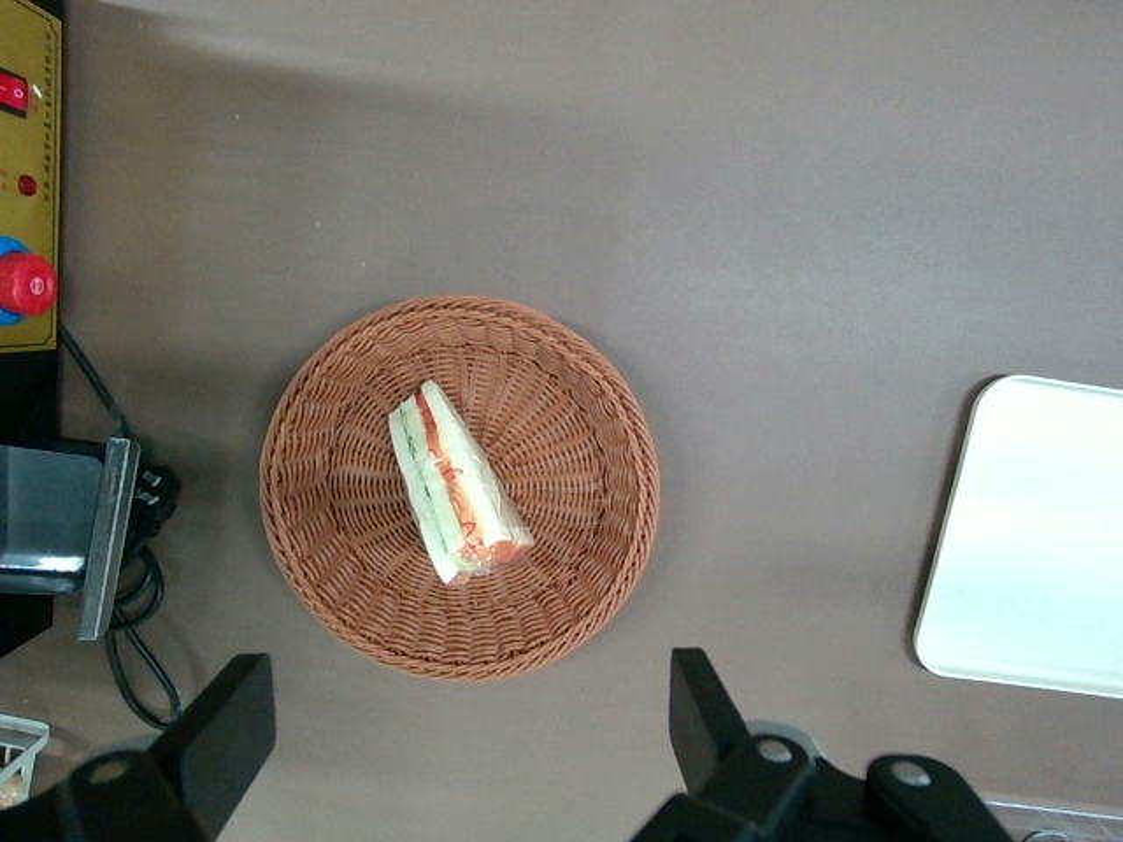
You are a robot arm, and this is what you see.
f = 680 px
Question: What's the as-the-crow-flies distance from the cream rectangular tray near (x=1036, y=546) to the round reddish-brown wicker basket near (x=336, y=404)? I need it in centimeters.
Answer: They're about 59.0cm apart.

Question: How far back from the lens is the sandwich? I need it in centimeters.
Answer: Maybe 45.4cm.

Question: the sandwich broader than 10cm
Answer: No.

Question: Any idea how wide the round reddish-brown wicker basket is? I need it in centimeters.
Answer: Something like 29.3cm.

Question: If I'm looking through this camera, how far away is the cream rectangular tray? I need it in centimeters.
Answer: That's 57.6cm.

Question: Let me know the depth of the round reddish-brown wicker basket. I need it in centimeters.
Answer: That's 51.5cm.

